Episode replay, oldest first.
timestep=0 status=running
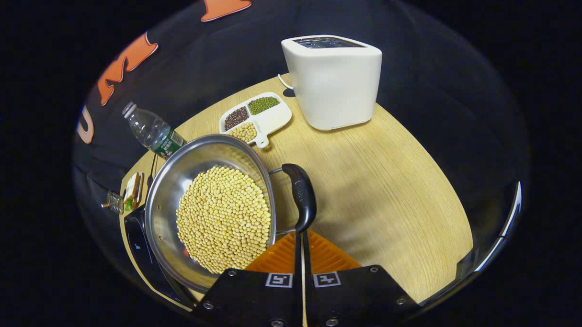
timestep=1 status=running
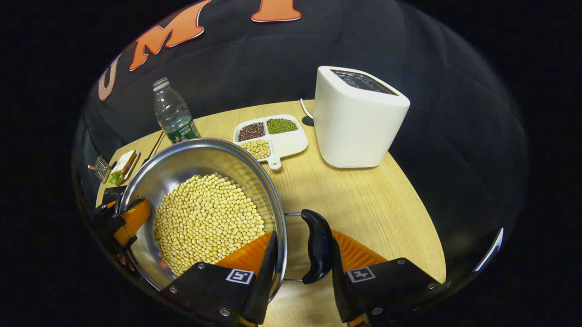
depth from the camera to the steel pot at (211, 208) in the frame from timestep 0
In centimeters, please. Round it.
The camera is 23 cm from the steel pot at (211, 208) in the frame from timestep 0.
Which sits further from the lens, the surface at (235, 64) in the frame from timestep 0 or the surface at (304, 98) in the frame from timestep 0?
It would be the surface at (235, 64) in the frame from timestep 0.
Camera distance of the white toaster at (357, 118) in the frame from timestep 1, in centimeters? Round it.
The camera is 20 cm from the white toaster at (357, 118) in the frame from timestep 1.
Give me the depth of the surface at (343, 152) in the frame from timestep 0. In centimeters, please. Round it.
About 24 cm from the camera.
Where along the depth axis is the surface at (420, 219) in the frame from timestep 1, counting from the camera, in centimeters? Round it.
Maybe 19 cm.
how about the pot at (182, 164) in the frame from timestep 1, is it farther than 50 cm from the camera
Nope
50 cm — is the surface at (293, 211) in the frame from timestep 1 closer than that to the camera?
Yep
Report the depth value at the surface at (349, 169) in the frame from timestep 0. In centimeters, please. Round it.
Roughly 23 cm.
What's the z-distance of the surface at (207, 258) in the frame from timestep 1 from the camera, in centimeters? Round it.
Maybe 14 cm.
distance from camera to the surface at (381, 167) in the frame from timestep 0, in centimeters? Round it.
21 cm.
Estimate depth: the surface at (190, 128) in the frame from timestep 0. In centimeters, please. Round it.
Estimated at 44 cm.
